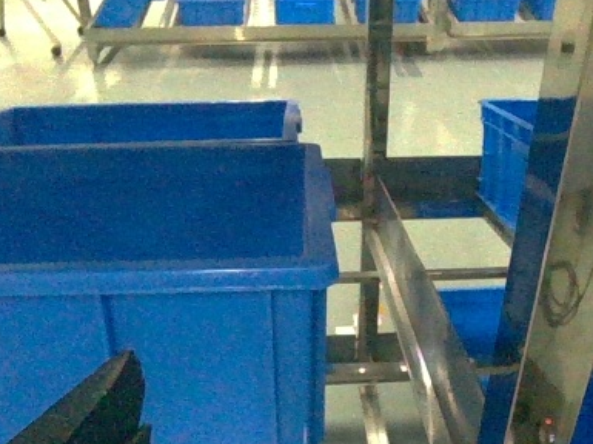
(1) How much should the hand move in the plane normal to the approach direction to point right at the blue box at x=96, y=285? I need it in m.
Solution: Left by 0.150 metres / down by 0.142 metres.
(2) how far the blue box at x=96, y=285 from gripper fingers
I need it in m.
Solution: 0.293 metres.
